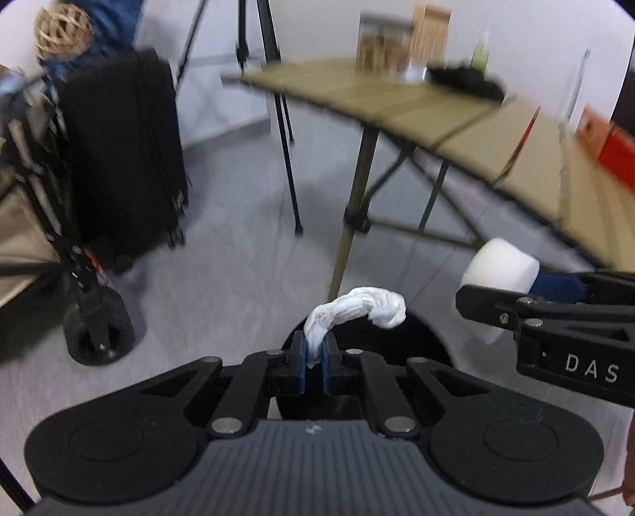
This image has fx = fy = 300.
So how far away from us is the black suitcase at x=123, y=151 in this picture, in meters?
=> About 0.506 m from the camera.
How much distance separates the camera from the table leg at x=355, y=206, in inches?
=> The camera is 16.2 in from the table leg at x=355, y=206.
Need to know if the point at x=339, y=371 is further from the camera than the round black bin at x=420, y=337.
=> No.
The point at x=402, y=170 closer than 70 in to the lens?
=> Yes.
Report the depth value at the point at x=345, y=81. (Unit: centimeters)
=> Somewhere near 31.6 cm.
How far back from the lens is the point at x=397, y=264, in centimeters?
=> Roughly 78.6 cm.
